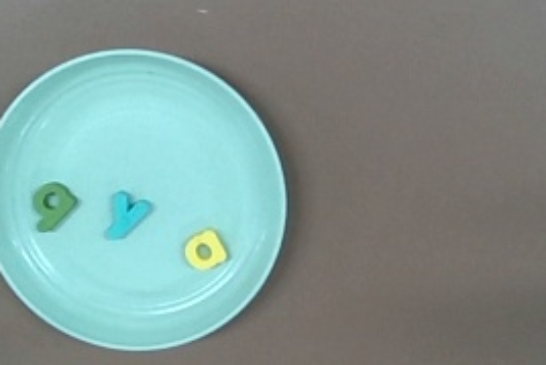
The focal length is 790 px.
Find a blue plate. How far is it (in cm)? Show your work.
Location: (127, 125)
Edges: (24, 91), (241, 309)
Apparent size = √((241 − 24)² + (309 − 91)²) = 308 px
Actual size ≈ 19.8 cm
Distance from the camera = focal length × actual size ÷ apparent size = 790 × 19.8 ÷ 308 = 50.8 cm
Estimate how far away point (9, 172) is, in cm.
51.7
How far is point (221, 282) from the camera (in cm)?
53.2
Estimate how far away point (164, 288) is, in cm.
53.9
